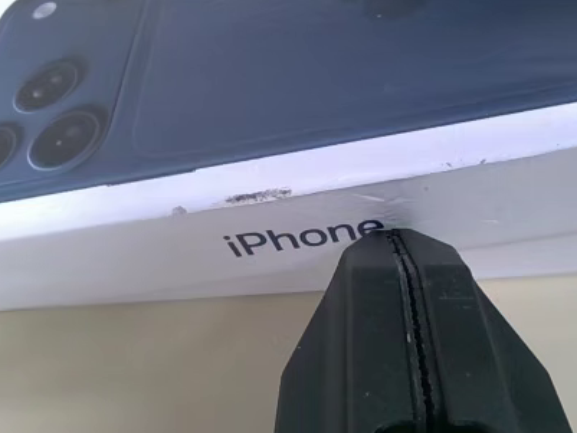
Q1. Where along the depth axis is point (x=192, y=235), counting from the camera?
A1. About 0.10 m

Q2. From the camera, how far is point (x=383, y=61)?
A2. About 0.10 m

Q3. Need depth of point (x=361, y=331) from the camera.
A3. About 0.07 m

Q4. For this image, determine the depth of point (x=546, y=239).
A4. About 0.10 m

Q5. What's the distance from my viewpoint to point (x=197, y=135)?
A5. About 0.10 m

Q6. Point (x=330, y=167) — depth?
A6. About 0.09 m

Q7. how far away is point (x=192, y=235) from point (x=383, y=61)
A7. About 0.04 m

